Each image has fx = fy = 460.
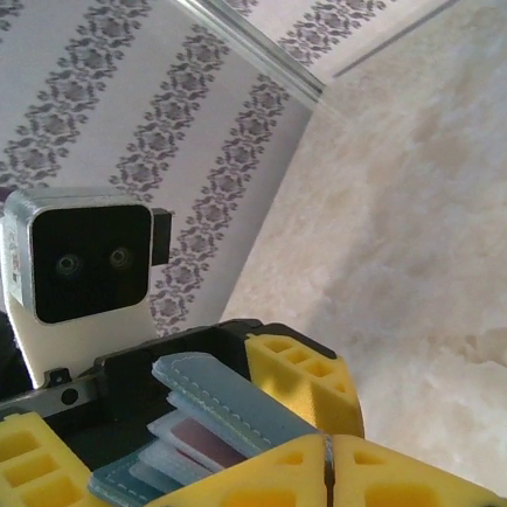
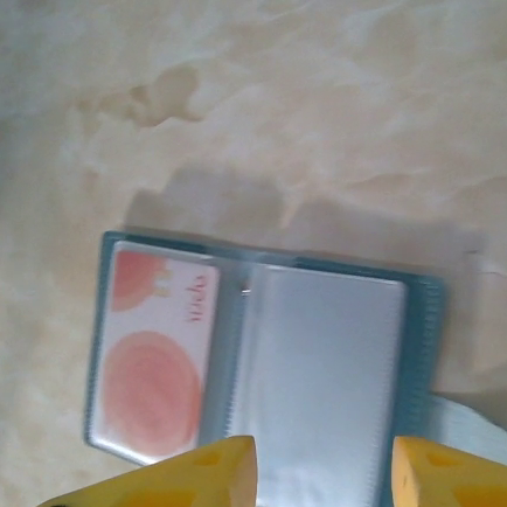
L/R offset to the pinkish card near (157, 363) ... left: 71 millimeters
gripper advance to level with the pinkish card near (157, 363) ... 93 millimeters
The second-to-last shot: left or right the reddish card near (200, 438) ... left
